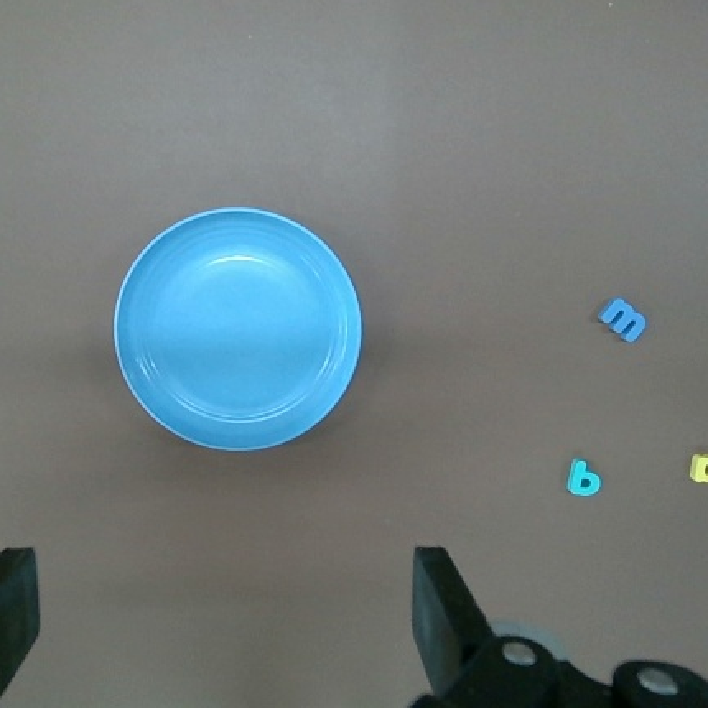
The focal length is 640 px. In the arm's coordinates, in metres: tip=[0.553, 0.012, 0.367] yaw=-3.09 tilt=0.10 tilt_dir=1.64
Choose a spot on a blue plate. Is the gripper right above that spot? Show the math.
Blue plate: pixel (237, 312)
Going straight down, the gripper lands at: (253, 310)
Gap right in the image ≈ -0.013 m
Gap up in the image ≈ 0.000 m
Image right, in the arm's axes = (cos(yaw), sin(yaw)) = (cos(-3.09), sin(-3.09)) = (-0.999, -0.052)
Image up, in the arm's axes = (-sin(yaw), cos(yaw)) = (0.052, -0.999)
Move = gap right · image right + gap up · image up = -0.013 · (-0.999, -0.052) + 0.000 · (0.052, -0.999) = (0.013, 0.001) m
Target = tip + move = (0.553, 0.012) + (0.013, 0.001) = (0.566, 0.013) m
Distance to move = √(0.013² + 0.001²) = 0.013 m
Lined up (within 0.02 m)? 0.013 < 0.02, so yes
